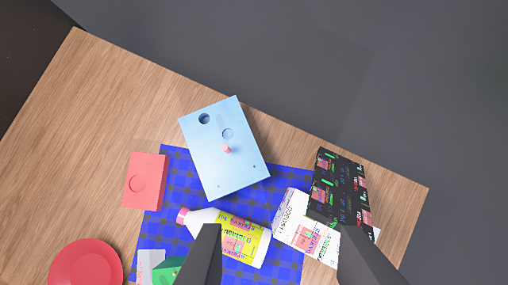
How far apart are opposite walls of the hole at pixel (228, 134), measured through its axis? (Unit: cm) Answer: 2.1
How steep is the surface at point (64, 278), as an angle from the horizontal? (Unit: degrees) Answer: 28
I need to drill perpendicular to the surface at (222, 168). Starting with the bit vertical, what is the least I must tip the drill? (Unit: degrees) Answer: 0
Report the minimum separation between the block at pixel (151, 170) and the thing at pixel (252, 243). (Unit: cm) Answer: 4.8
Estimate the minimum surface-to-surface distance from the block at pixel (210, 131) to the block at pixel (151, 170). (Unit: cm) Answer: 5.6
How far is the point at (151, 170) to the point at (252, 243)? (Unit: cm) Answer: 23.5
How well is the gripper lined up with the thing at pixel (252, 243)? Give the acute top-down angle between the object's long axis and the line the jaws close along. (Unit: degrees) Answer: 20
